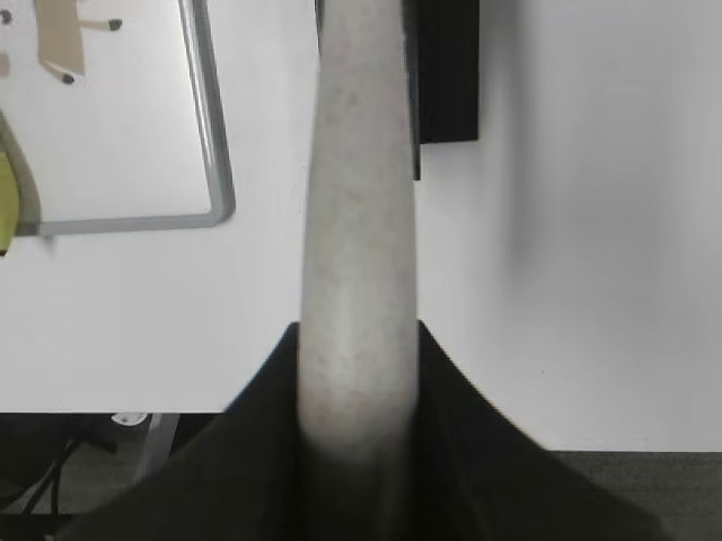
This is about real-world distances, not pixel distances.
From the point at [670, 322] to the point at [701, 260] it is 38 millimetres.
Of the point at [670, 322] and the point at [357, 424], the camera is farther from the point at [670, 322].
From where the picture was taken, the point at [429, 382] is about 91 millimetres away.
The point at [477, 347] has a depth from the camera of 322 millimetres.
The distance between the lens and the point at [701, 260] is 294 millimetres.
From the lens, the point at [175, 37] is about 277 millimetres away.
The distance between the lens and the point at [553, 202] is 292 millimetres.
